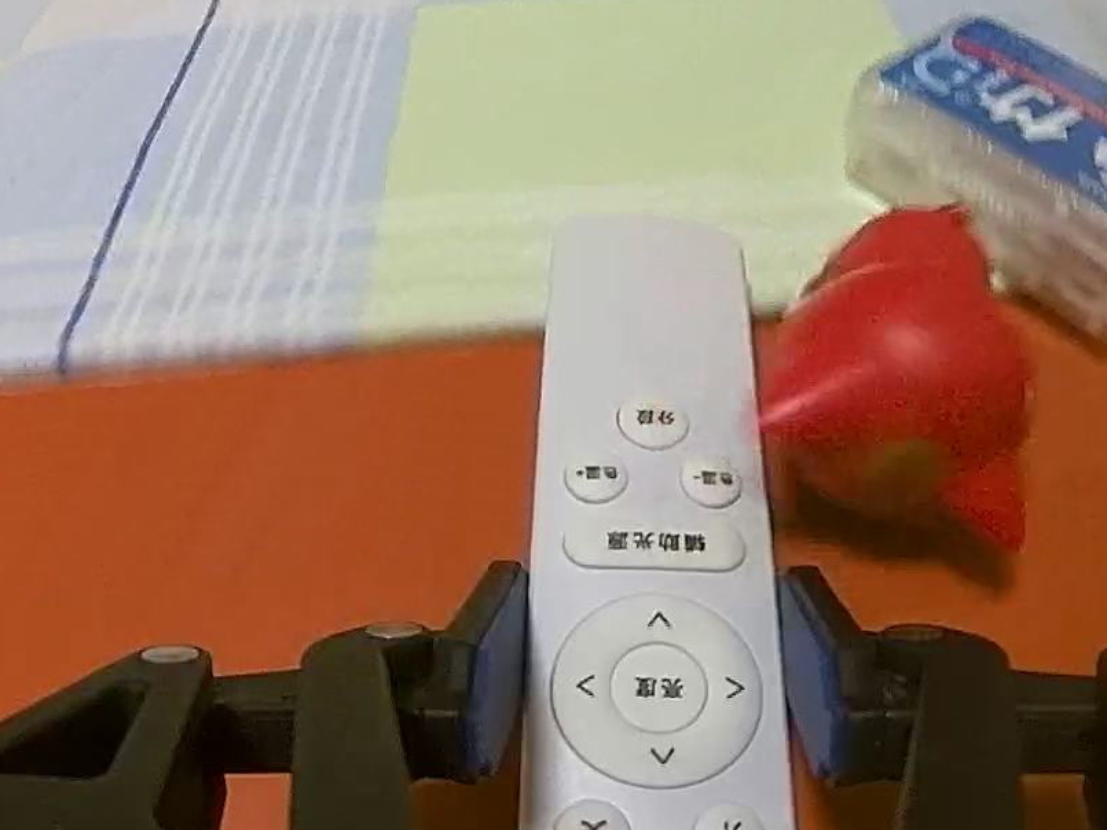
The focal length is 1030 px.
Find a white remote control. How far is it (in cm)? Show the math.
Location: (652, 597)
Endpoints: (532, 542), (770, 542)
Span in the image = 770 - 532 = 238 px
True span ≈ 3.6 cm
Depth = focal length · true span / span in the image = 1030 · 3.6 / 238 = 15.6 cm
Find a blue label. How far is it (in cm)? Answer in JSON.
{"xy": [1087, 132], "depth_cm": 21.6}
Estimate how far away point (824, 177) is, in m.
0.250
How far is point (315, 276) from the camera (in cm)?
22.4
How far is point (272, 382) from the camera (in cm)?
20.6
